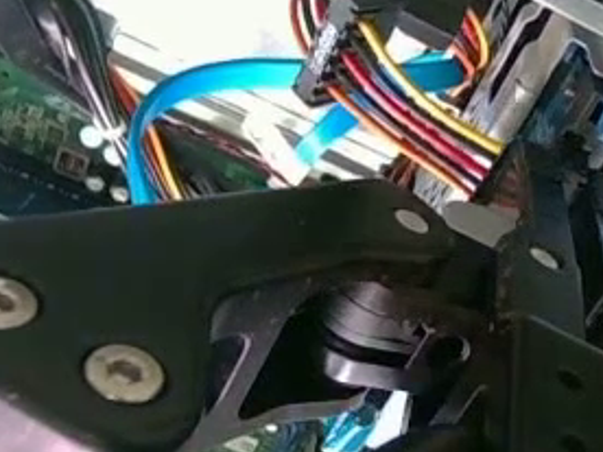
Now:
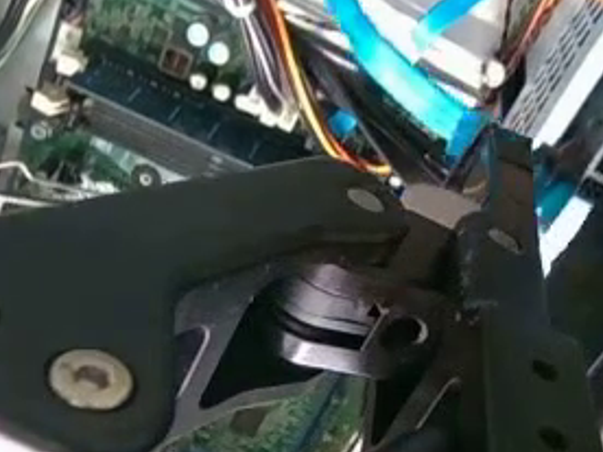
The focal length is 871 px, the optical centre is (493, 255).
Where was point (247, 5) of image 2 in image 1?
[117, 128]
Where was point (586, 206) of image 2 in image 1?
hidden
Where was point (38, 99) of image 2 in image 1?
out of view
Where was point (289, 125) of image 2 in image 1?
hidden
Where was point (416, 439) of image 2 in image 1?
on the gripper
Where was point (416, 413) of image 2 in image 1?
on the gripper
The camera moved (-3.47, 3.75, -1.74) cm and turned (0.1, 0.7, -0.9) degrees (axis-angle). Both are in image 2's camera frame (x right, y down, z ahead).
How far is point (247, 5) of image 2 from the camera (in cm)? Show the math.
Match in image 1: (117, 128)
Lens distortion: small
With the camera's turn undone = (117, 128) rotated by (-0.1, -0.7, 0.9) degrees = (106, 123)
Disparity in x = 106 - 247 = -141 px
Pixels from centre = 106 - 493 = -387 px
Depth = (focal length * move right - pixels from centre * move ahead) / disparity = (871 * (-3.47) - (-387) * (-1.74)) / (-141) = (-3022.37 - 673.38) / (-141) = -3695.75 / (-141) = 26.2 cm
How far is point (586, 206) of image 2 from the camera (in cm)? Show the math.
Match in image 1: hidden, so can't triangulate
Depth by eye: about 19.8 cm
